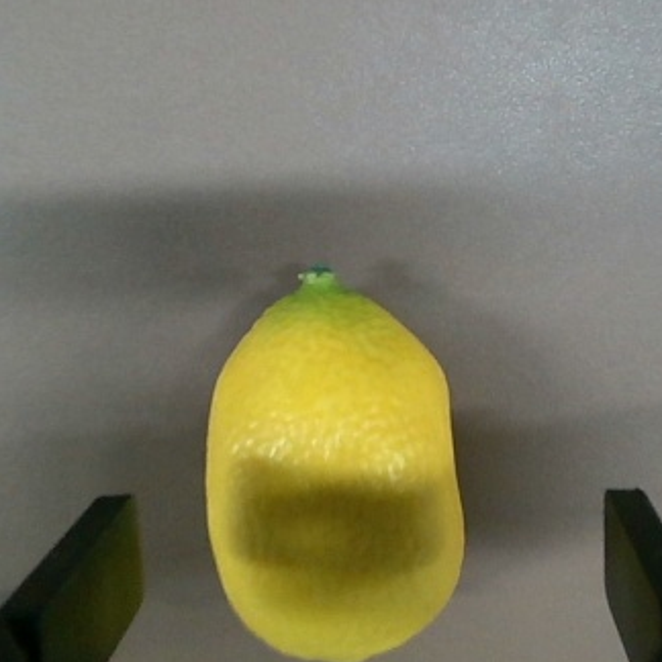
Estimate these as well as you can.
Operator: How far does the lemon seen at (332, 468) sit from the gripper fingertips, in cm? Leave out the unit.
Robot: 1.1
